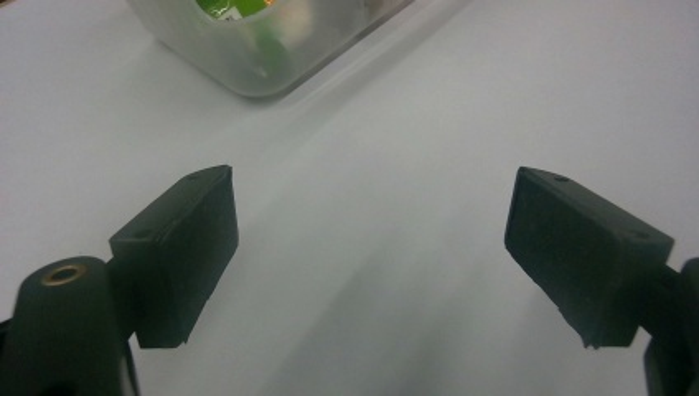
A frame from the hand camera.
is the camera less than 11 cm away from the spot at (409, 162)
No.

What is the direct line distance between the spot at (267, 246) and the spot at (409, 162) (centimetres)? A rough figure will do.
About 7 cm.

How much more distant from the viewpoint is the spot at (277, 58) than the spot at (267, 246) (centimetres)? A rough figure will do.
About 3 cm.

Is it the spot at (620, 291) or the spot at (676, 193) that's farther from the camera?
The spot at (676, 193).

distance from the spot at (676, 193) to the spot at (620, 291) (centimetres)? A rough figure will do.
About 12 cm.

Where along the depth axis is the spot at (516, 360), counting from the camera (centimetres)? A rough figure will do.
About 12 cm.

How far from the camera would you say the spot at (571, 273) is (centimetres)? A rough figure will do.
About 8 cm.

